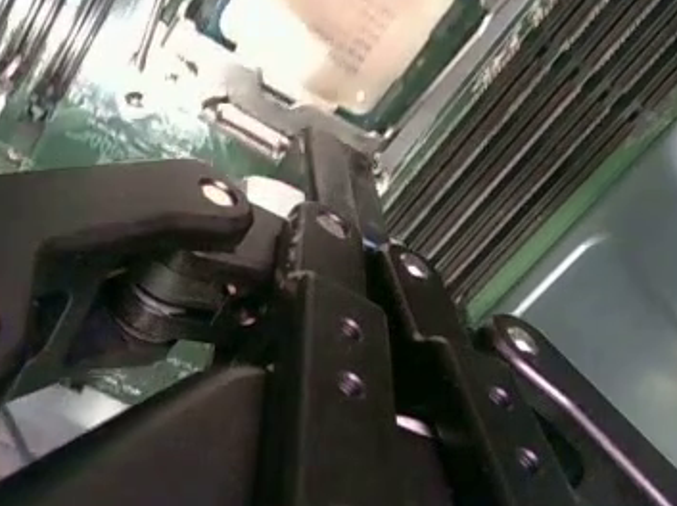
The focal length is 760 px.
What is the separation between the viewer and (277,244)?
123mm

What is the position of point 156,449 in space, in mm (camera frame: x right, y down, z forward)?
(-17, 18, 71)

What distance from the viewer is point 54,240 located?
8.4 cm

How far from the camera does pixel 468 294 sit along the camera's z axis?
22.5 cm

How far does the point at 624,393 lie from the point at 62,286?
5.32 inches

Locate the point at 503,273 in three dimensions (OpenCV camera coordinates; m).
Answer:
(0.047, 0.006, 0.222)

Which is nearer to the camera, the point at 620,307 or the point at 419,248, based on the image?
the point at 620,307

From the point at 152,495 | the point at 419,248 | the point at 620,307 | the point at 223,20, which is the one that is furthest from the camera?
the point at 419,248

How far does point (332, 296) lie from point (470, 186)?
0.12 meters

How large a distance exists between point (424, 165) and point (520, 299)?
52 mm

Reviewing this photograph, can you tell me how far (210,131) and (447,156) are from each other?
0.205 feet

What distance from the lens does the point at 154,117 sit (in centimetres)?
19.0

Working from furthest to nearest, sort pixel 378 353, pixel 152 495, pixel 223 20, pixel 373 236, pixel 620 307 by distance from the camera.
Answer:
pixel 620 307, pixel 223 20, pixel 373 236, pixel 378 353, pixel 152 495

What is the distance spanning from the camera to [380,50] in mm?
177

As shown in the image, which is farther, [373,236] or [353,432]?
[373,236]

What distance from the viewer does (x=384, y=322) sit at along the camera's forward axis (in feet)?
0.33

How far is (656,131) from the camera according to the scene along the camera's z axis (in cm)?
20.3

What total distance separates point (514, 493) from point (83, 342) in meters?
0.06

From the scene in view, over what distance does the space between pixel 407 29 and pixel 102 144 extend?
3.28 inches

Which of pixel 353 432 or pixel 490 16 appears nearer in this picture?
pixel 353 432

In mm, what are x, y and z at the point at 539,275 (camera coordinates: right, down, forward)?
(57, 6, 221)

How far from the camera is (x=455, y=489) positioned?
0.289ft

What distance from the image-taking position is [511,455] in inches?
3.45
